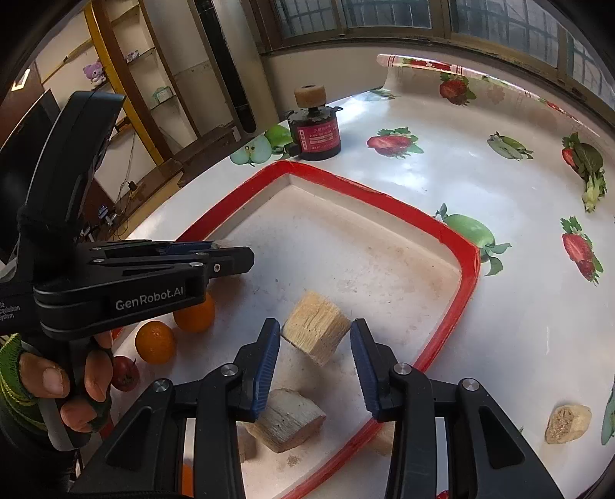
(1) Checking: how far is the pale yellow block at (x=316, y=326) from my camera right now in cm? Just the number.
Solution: 12.1
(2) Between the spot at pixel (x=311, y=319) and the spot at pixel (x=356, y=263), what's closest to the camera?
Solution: spot at pixel (x=311, y=319)
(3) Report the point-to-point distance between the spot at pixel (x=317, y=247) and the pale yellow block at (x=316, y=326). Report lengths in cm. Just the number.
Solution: 8.0
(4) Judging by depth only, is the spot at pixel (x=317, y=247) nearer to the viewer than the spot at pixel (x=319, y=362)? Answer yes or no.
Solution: No.
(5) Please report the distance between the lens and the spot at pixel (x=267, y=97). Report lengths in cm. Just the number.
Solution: 151.1
